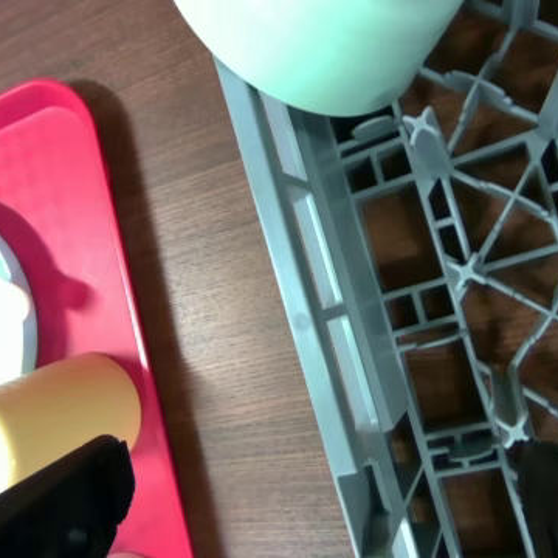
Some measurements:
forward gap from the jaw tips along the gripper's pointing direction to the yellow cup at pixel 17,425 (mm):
121
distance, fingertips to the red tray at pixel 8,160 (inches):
13.7
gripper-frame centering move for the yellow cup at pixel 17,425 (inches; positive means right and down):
-6.0, 3.8
